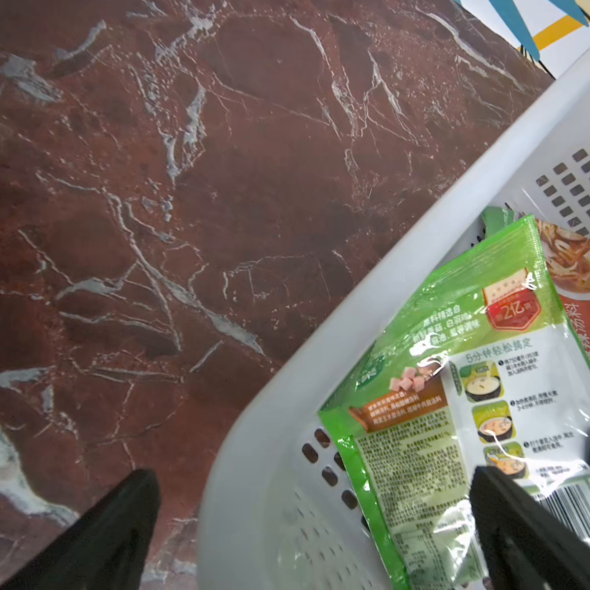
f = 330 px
Query: In the direction the gripper is pointing, would moving 10 cm leave the fingertips short of the green packet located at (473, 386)?
Result: No.
Query: The gripper should back off from the green packet; which way should it move sideways?
Result: Left.
